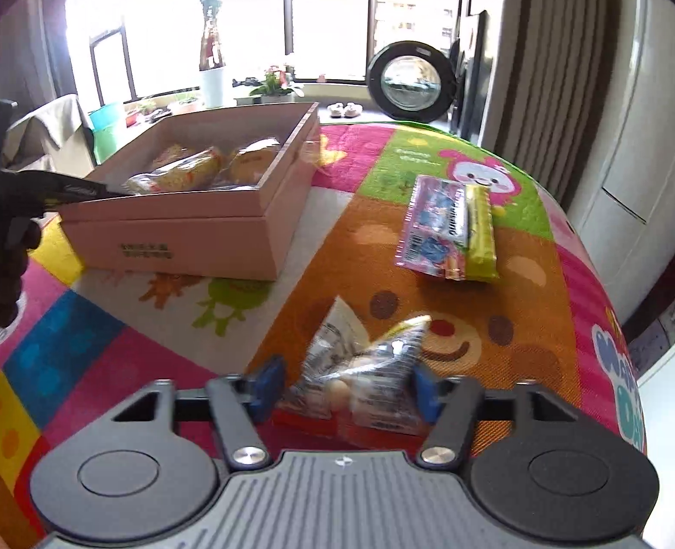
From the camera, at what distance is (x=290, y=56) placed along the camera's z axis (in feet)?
6.661

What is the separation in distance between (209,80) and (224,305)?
262.6 cm

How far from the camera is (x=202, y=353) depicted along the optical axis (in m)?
0.170

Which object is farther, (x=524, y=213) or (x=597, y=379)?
(x=524, y=213)

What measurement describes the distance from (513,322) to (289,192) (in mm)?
177

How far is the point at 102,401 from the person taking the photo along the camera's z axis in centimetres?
14.1

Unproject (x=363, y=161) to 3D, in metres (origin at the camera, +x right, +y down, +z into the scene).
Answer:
(0.029, -0.127, 0.345)

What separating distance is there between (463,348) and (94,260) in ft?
0.954

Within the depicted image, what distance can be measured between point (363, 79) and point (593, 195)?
7.482 feet

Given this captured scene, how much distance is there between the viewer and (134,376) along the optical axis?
155 millimetres

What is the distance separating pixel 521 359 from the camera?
0.528 ft

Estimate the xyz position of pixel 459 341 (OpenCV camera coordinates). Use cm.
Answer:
(7.0, 3.8, 17.3)

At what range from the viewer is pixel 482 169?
1.091ft

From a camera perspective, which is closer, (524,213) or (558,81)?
(524,213)

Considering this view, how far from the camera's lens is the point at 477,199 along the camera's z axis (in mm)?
247

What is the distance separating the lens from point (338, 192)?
11.55 inches

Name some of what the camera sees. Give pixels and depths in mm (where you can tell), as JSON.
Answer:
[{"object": "mat", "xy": [533, 305], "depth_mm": 190}, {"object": "clear crinkly snack packet", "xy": [365, 365]}, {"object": "yellow-green bar", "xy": [479, 232], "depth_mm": 216}, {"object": "pink packet", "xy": [434, 227], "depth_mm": 218}]

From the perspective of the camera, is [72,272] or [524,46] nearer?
[72,272]
